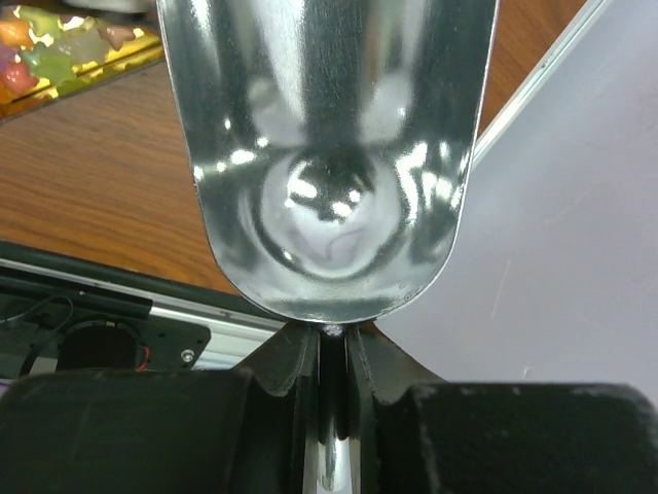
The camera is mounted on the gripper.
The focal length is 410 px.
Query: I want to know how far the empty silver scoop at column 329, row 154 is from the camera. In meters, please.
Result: 0.085 m.
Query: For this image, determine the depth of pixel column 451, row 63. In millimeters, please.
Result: 78 mm.
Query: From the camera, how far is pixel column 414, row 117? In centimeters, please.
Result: 8.2 cm.
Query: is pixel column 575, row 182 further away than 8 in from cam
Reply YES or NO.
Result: YES.
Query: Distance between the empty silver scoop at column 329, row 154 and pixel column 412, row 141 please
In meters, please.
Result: 0.018 m.
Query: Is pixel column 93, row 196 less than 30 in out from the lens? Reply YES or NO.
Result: YES.
